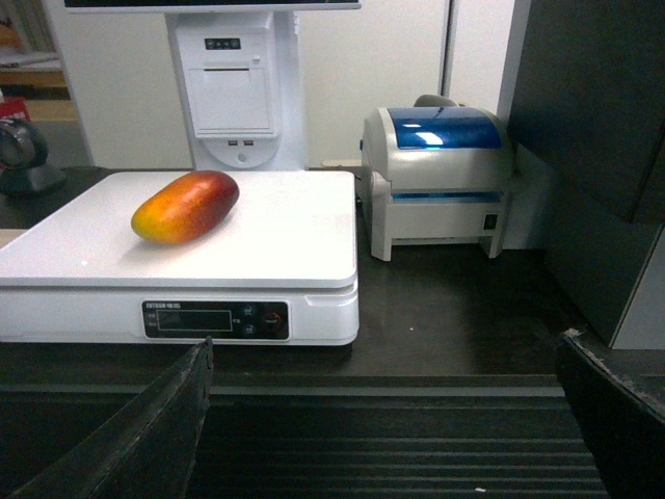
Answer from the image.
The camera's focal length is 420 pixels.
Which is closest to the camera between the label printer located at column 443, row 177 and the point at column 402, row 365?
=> The point at column 402, row 365.
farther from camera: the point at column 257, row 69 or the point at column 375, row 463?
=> The point at column 257, row 69.
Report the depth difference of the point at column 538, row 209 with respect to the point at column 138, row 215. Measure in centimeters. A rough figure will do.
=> About 15 centimetres.
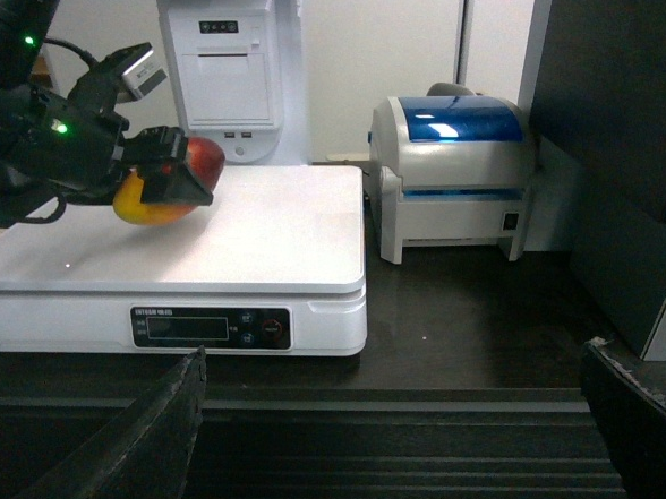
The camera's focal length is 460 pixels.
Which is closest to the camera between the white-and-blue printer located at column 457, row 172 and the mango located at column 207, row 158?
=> The mango.
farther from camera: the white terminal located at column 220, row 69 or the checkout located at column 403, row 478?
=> The white terminal.
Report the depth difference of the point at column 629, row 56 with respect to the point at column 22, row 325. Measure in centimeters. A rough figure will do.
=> About -8 centimetres.
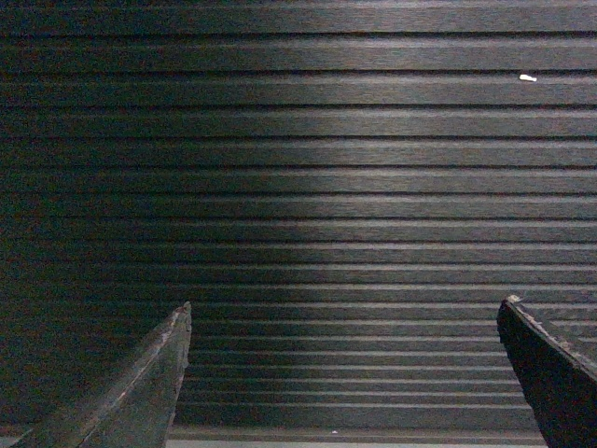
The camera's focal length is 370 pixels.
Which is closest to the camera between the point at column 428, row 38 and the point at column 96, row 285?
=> The point at column 428, row 38.
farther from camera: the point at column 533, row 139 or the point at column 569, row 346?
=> The point at column 533, row 139.
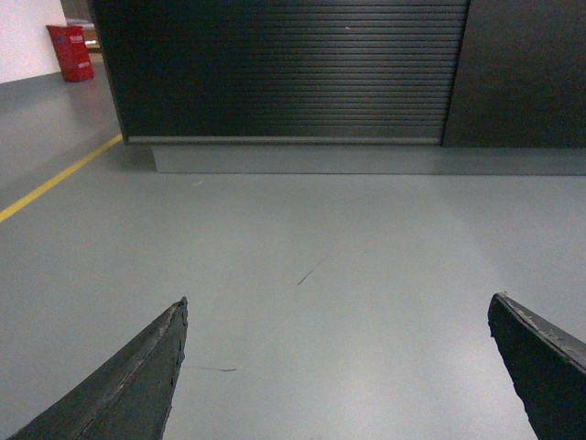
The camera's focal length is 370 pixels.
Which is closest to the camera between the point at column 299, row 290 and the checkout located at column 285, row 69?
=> The point at column 299, row 290.
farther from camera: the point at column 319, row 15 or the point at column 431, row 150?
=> The point at column 431, row 150.
